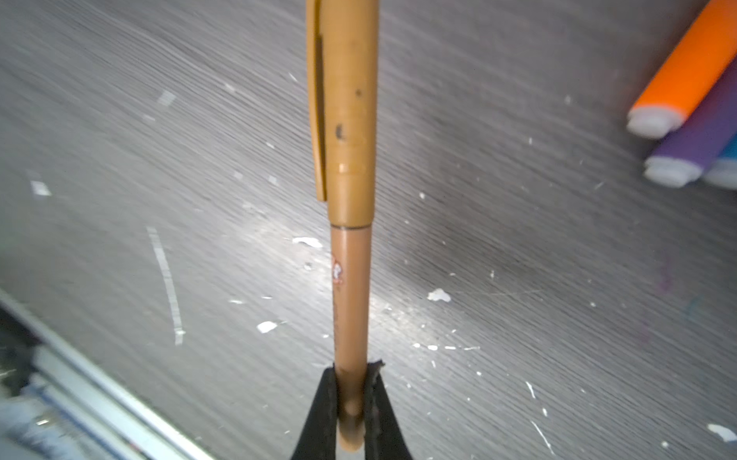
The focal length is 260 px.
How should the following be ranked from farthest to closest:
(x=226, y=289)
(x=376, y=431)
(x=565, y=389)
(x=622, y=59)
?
(x=226, y=289) > (x=565, y=389) > (x=622, y=59) > (x=376, y=431)

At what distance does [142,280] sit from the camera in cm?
17.1

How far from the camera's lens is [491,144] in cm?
12.4

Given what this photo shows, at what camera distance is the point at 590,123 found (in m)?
0.117

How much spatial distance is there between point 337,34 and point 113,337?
0.840ft

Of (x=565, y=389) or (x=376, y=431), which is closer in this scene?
(x=376, y=431)

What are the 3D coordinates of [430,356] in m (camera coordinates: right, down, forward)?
(0.034, 0.065, 0.147)

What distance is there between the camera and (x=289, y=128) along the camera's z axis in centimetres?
13.6

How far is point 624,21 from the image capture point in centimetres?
10.9

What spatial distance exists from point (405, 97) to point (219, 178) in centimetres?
11.1

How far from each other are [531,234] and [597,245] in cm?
2.7

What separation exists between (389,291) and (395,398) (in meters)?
0.062

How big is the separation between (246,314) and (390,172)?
0.121 m

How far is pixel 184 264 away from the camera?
16.2cm

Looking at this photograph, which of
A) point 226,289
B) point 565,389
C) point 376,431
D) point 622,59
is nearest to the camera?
point 376,431

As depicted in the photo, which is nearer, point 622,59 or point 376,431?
point 376,431

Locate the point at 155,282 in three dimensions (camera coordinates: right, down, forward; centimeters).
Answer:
(-14.6, 3.4, 17.0)

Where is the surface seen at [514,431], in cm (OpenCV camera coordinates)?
(7.8, 10.2, 14.7)

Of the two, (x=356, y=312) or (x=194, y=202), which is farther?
(x=194, y=202)

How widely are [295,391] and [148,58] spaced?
0.207m

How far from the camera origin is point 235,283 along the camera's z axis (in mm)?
159

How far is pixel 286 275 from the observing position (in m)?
0.152

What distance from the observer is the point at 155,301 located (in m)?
0.173
